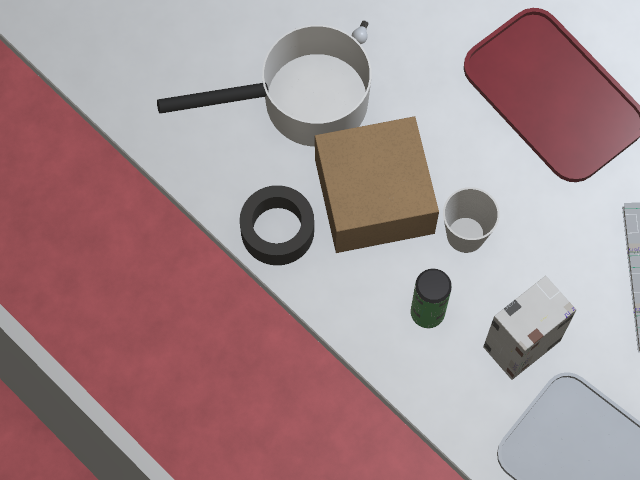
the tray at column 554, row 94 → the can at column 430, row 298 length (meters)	0.5
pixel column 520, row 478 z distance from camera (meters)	2.3
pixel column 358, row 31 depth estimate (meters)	2.5
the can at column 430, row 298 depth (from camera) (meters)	2.3
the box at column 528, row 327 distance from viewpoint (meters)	2.2
